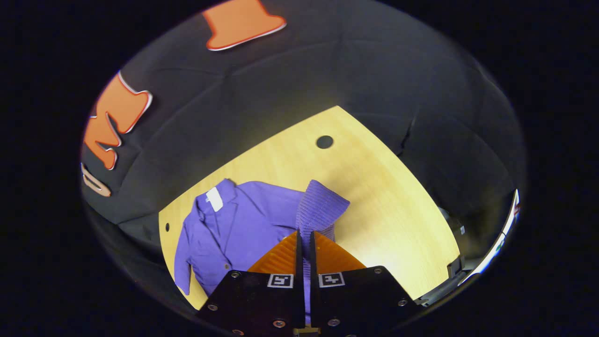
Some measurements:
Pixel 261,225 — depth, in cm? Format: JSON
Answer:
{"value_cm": 39}
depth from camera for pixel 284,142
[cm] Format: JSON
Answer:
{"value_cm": 49}
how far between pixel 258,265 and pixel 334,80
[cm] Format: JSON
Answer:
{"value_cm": 53}
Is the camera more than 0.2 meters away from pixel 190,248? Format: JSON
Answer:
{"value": true}
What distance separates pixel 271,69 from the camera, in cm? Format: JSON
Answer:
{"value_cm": 30}
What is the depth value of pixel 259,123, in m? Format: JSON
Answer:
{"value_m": 0.45}
